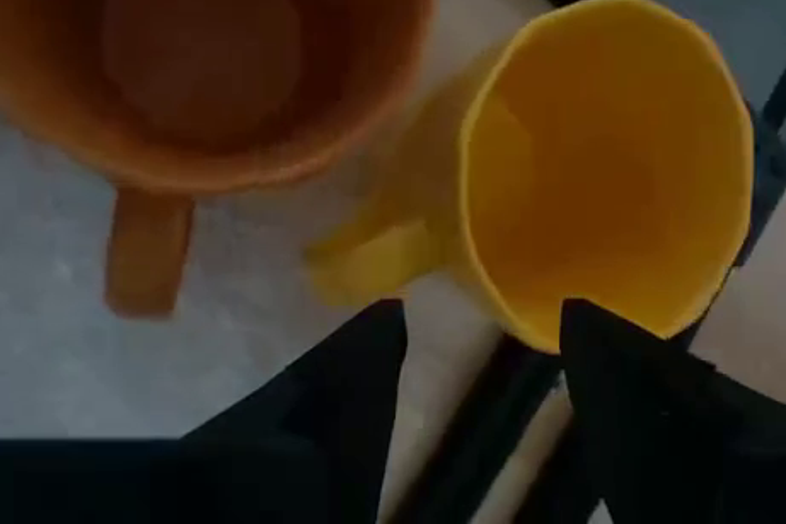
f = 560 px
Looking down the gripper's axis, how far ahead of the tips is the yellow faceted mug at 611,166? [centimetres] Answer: 9.8 cm
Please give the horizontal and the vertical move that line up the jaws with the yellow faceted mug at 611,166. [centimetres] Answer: 5.6 cm to the right, 0.3 cm up
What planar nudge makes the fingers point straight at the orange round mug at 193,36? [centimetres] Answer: 8.2 cm to the left, 4.9 cm up
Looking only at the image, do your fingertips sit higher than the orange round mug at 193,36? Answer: no
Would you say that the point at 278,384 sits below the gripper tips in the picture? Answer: yes
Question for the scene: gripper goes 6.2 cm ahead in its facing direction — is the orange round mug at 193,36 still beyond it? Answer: yes
